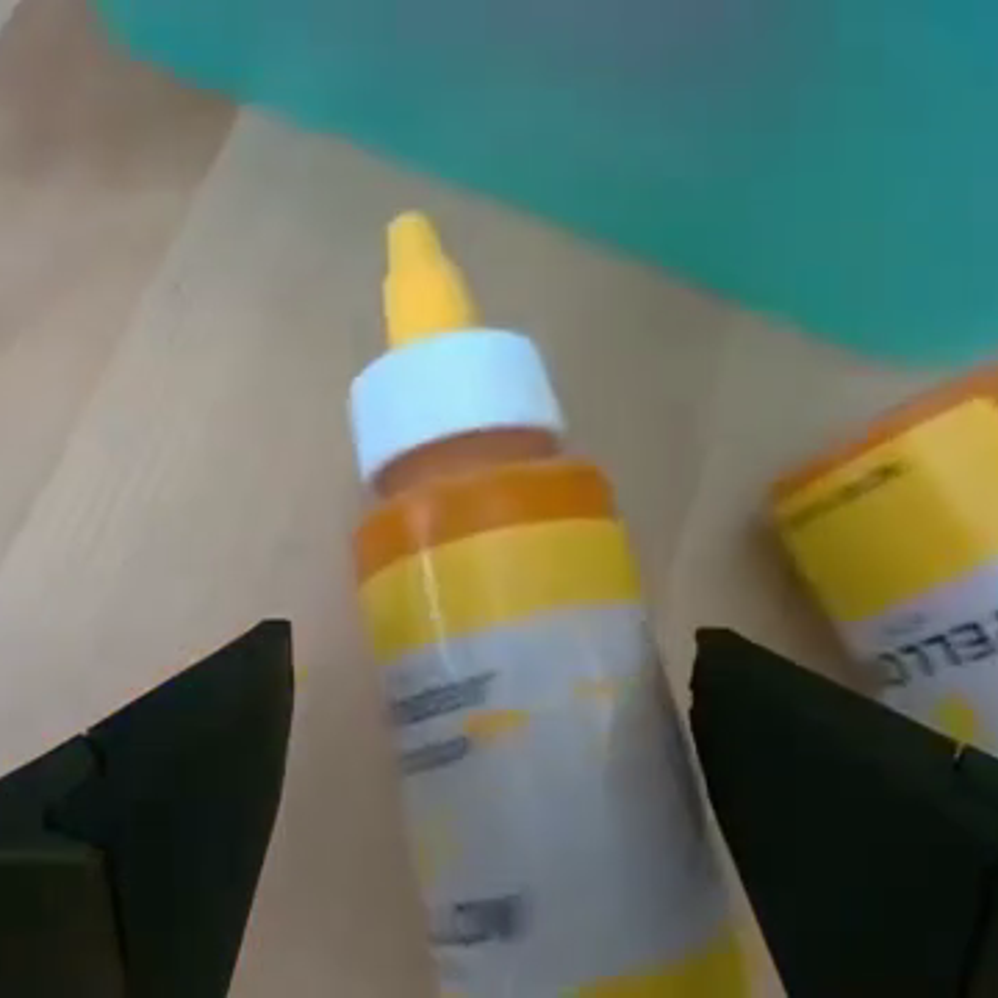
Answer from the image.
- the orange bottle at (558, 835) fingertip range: 2.6 centimeters
